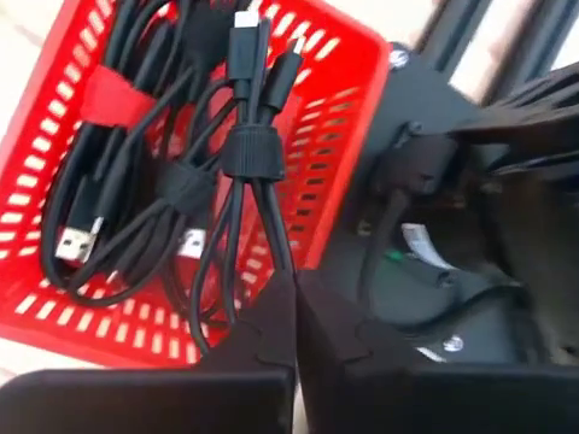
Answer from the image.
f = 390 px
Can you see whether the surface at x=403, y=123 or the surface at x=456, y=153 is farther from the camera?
The surface at x=403, y=123

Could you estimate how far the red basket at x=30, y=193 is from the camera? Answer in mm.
Approx. 132 millimetres

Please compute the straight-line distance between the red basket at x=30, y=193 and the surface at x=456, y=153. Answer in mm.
Approx. 149 millimetres

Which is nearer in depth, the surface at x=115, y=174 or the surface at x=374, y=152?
The surface at x=115, y=174

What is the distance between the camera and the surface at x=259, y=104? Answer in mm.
Approx. 124 millimetres

